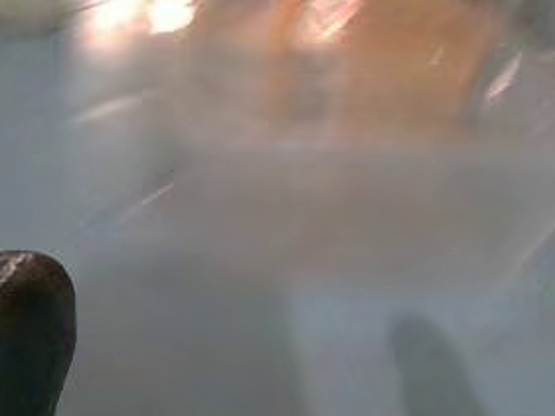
From where the picture was taken, point 83,125 is about 26.1 cm away.
The camera sees point 453,409 at a depth of 17.1 cm.
Weighing point 417,296 against point 40,296 for camera distance, the nearer is point 40,296.
Taking depth into account, point 178,229 and point 417,296 are 6.4 cm apart.
